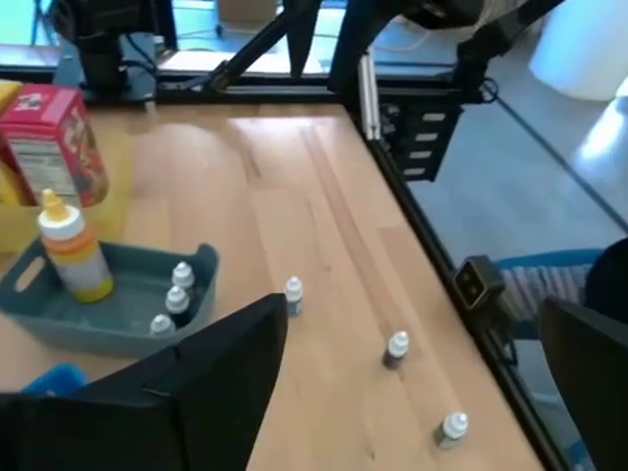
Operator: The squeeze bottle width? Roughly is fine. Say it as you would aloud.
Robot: Four centimetres
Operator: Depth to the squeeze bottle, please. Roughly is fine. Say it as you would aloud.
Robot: Thirty-four centimetres
